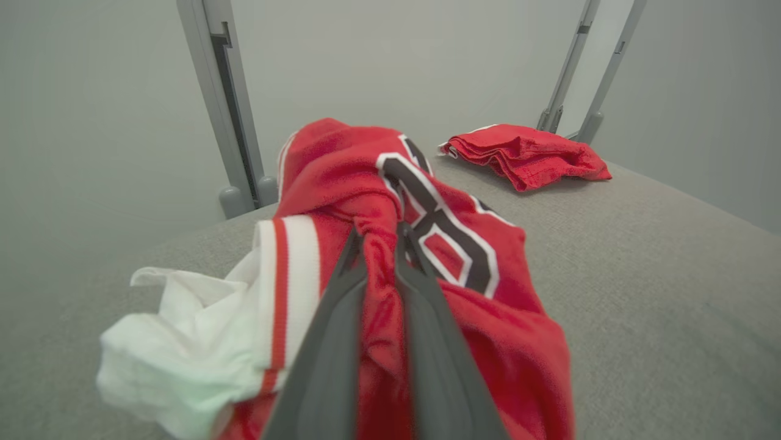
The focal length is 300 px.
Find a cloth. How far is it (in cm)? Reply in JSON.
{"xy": [529, 154], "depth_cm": 33.2}
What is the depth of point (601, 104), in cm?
98.5
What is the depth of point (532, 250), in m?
0.265
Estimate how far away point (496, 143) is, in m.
0.354
